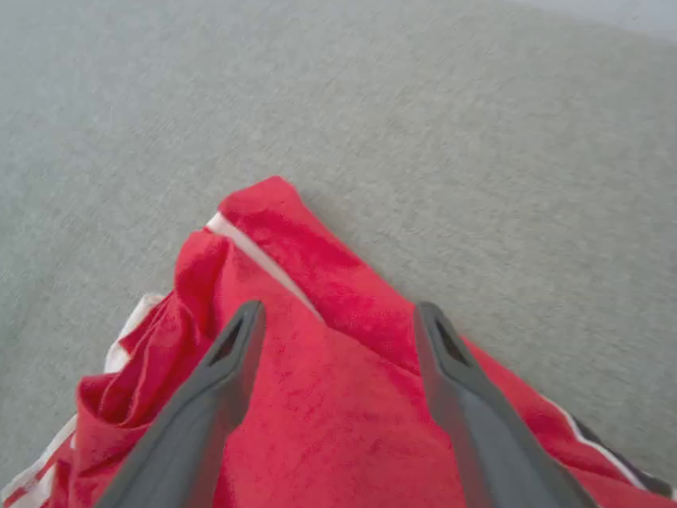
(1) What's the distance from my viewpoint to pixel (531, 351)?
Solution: Approx. 15.9 cm.
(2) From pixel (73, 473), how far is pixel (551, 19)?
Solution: Approx. 35.7 cm.
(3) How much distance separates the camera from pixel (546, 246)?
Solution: Approx. 17.9 cm.
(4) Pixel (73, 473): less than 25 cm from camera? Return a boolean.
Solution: True
